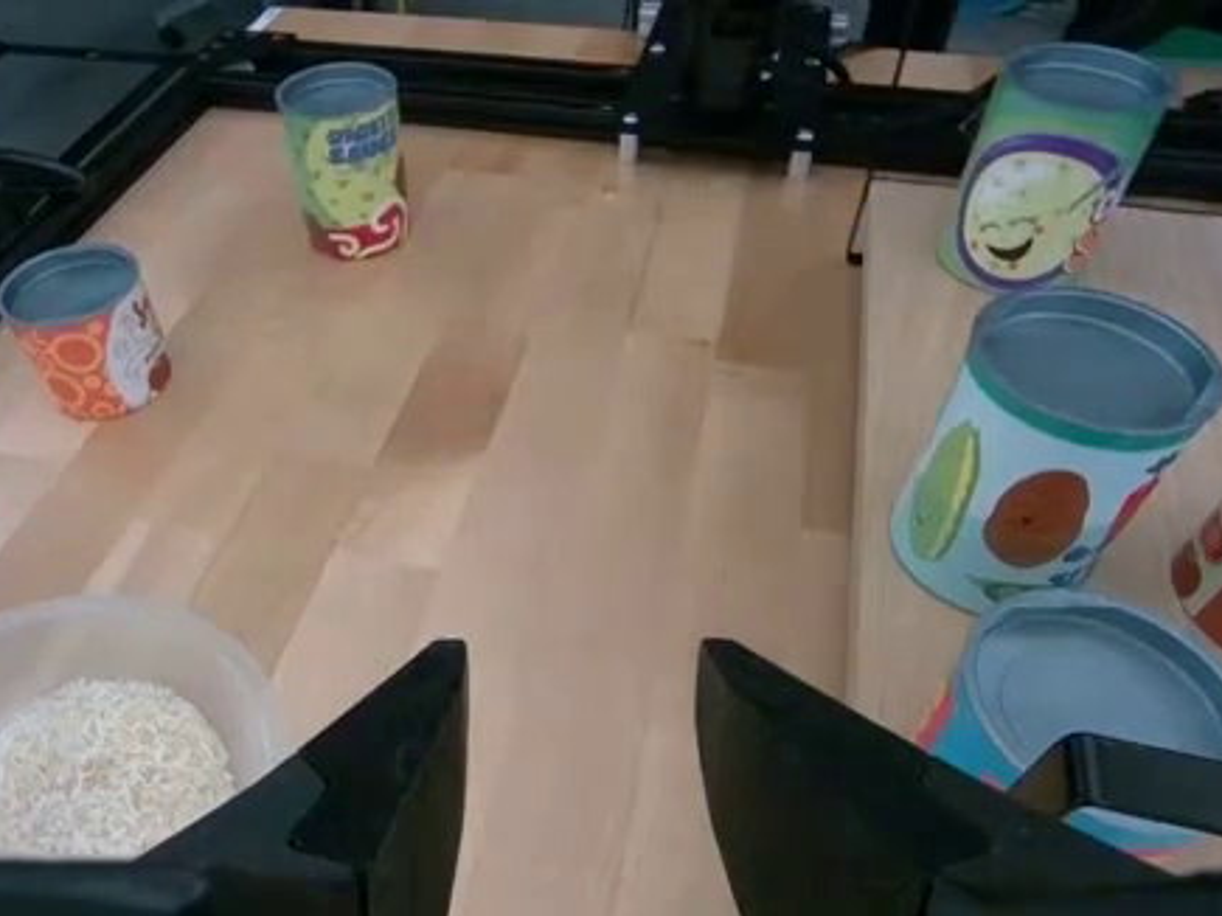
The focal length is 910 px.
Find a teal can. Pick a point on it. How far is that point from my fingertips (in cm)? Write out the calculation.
Where the fingertips would meet: at (578, 673), depth ≈ 11.0 cm
Teal can: at (1082, 96), depth ≈ 36.0 cm
Ahead = object depth − fingertip depth = 36.0 − 11.0 = 25.0 cm
Right of the fingertips ≈ 22.6 cm
Down from the fingertips ≈ -18.6 cm
Distance = √(ahead² + right² + down²) = √(25.0² + 22.6² + (-18.6)²) = 38.5 cm
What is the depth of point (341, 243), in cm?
51.2
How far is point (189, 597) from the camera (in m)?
0.372
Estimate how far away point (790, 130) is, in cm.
55.0
